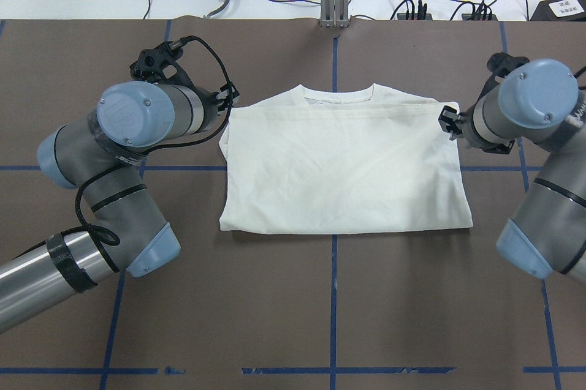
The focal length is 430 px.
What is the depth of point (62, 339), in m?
0.768
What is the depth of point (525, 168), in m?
0.904
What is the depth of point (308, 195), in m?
0.860
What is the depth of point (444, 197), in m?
0.861
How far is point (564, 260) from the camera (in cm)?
52.9
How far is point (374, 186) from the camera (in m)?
0.863
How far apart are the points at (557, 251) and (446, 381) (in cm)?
34.5
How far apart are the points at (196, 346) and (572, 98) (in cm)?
69.7
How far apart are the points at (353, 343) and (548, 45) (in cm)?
83.3
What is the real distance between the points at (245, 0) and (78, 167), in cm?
86.0
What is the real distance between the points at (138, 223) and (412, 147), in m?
0.549
